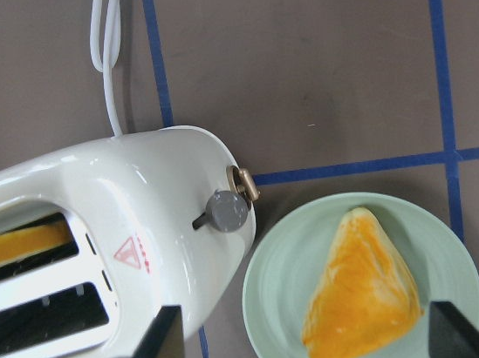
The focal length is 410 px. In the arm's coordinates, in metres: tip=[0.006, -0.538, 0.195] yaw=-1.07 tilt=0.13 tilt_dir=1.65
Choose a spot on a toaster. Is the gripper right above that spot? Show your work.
Toaster: at (111, 300)
Where the gripper would land: (313, 219)
Offset right in the picture ≈ -0.106 m
Offset up in the picture ≈ -0.016 m
Picture right, in the arm's axes = (cos(yaw), sin(yaw)) = (cos(-1.07), sin(-1.07)) = (0.480, -0.877)
Picture up, in the arm's axes = (-sin(yaw), cos(yaw)) = (0.877, 0.480)
Move = offset right · picture right + offset up · picture up = -0.106 · (0.480, -0.877) + (-0.016) · (0.877, 0.480) = (-0.065, 0.085) m
Goal = tip + move = (0.006, -0.538) + (-0.065, 0.085) = (-0.059, -0.453) m
Length of the move = √((-0.065)² + 0.085²) = 0.107 m
Lined up (within 0.02 m)? 0.107 ≥ 0.02, so no
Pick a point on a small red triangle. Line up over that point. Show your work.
Small red triangle: at (126, 254)
Where the gripper would land: (313, 219)
Offset right in the picture ≈ -0.092 m
Offset up in the picture ≈ 0.011 m (measured in the arm's xy plane; from this camera angle, the point appears below the landing spot)
Picture right, in the arm's axes = (cos(yaw), sin(yaw)) = (cos(-1.07), sin(-1.07)) = (0.480, -0.877)
Picture up, in the arm's axes = (-sin(yaw), cos(yaw)) = (0.877, 0.480)
Move = offset right · picture right + offset up · picture up = -0.092 · (0.480, -0.877) + 0.011 · (0.877, 0.480) = (-0.035, 0.086) m
Goal = tip + move = (0.006, -0.538) + (-0.035, 0.086) = (-0.029, -0.452) m
Length of the move = √((-0.035)² + 0.086²) = 0.093 m
Lined up already (within 0.02 m)? 0.093 ≥ 0.02, so no
